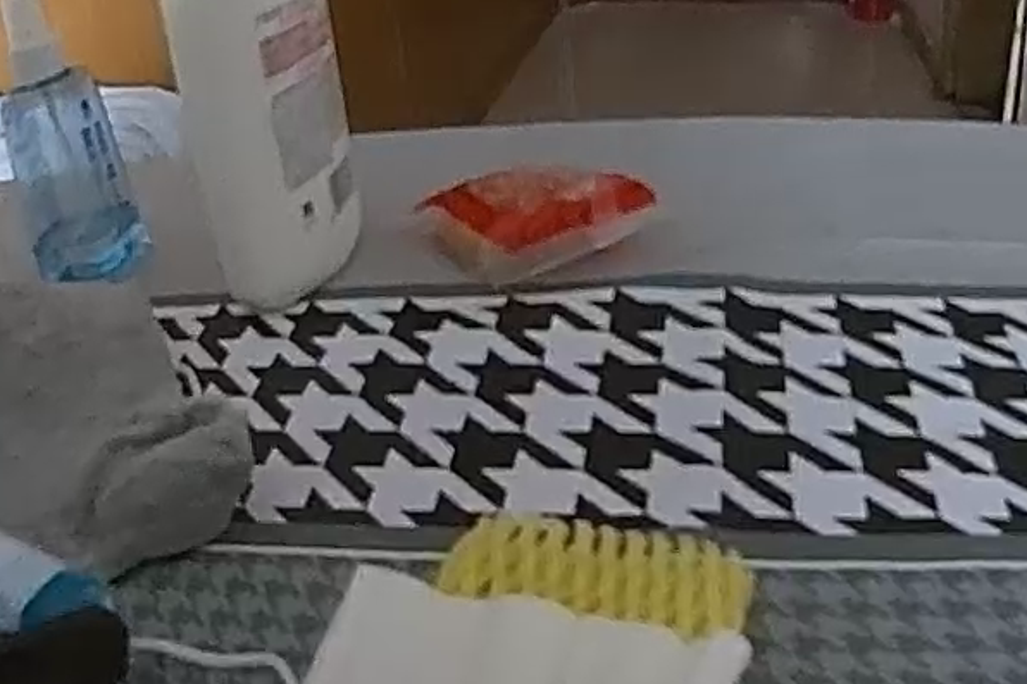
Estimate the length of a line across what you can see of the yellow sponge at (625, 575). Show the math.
Physical size ≈ 6.7 cm
Edge pixels: (451, 544), (751, 598)
Apparent size = √((751 - 451)² + (598 - 544)²) = 305 px
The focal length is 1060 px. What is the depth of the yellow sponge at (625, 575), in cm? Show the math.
Distance = focal length × physical size / apparent size = 1060 × 6.7 / 305 = 23.3 cm
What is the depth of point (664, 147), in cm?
44.9
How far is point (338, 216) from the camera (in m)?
0.37
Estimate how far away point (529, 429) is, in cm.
29.1
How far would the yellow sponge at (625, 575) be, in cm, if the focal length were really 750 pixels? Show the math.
Distance = focal length × physical size / apparent size = 750 × 6.7 / 305 = 16.5 cm
